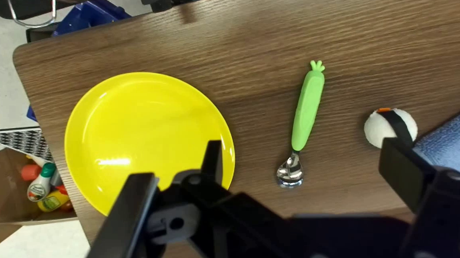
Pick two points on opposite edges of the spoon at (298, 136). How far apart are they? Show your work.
Physical size ≈ 14.5 cm
Endpoints: (287, 186), (315, 61)
Size in the image = √((315 − 287)² + (186 − 61)²) = 128 px
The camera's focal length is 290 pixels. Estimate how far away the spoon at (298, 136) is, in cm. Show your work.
Distance from the camera = focal length × physical size / size in the image = 290 × 14.5 / 128 = 32.9 cm
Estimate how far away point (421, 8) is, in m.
0.29
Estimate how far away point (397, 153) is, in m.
0.14
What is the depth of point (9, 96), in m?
1.08
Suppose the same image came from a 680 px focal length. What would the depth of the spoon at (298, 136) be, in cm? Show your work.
Distance from the camera = focal length × physical size / size in the image = 680 × 14.5 / 128 = 77.0 cm
